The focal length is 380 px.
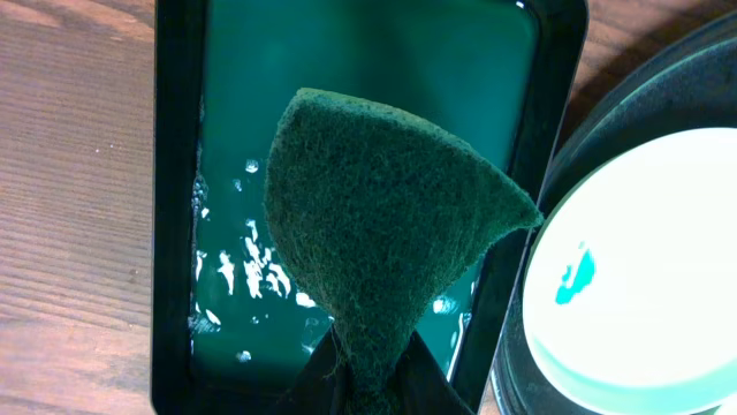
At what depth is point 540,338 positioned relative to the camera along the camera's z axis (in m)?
0.245

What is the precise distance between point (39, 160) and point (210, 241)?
0.107 m

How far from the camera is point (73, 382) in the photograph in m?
0.252

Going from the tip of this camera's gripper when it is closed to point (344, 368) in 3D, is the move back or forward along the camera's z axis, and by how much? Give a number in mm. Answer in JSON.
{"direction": "back", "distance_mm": 20}

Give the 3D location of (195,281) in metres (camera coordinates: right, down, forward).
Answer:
(-0.108, 0.045, 0.228)

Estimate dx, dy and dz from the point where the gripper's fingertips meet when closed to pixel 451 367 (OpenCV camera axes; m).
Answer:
(0.054, 0.070, 0.149)

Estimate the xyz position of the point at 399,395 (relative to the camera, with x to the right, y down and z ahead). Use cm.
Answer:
(0.6, 3.9, 7.7)

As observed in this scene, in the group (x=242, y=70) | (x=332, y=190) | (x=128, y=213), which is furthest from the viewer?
(x=128, y=213)

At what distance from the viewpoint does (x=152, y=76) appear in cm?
20.4

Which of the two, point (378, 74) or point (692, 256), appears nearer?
point (378, 74)

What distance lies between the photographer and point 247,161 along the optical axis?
0.213m

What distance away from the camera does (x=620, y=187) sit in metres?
0.218

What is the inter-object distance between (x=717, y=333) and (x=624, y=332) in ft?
0.198

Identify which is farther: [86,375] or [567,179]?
[86,375]

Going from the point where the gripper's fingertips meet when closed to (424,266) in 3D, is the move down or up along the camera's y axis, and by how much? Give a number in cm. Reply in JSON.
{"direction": "up", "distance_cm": 2.1}

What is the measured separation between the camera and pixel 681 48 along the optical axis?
0.650ft

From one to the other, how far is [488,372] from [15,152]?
0.975 ft

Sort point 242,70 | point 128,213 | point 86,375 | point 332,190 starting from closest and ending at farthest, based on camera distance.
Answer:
point 332,190 → point 242,70 → point 128,213 → point 86,375

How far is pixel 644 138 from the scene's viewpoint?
212mm

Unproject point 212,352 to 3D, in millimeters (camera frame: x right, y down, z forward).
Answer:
(-103, 94, 241)

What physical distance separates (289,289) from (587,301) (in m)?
0.191

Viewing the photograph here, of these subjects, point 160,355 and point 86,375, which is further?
point 86,375

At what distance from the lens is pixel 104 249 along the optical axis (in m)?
0.229

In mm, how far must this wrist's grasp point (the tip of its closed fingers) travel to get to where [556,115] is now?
143

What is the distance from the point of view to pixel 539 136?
0.188m

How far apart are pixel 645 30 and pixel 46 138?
0.340 m

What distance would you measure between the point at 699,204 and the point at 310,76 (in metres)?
0.242
